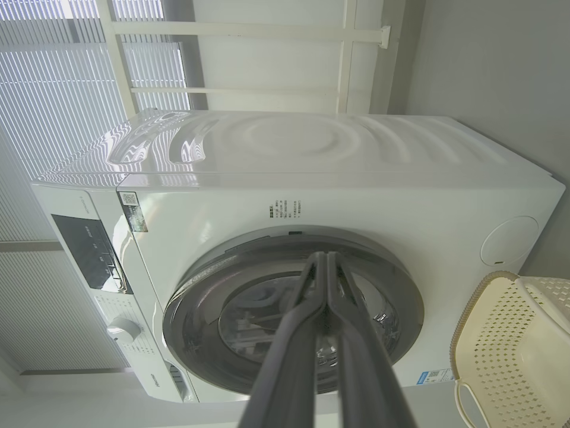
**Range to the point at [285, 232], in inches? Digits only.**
17.3

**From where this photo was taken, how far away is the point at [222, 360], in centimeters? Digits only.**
59.6

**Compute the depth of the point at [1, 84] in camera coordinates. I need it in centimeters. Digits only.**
136.2

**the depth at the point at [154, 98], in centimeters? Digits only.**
134.7

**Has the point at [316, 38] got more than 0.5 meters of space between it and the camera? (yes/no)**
Yes

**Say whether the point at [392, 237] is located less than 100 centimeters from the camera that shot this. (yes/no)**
Yes

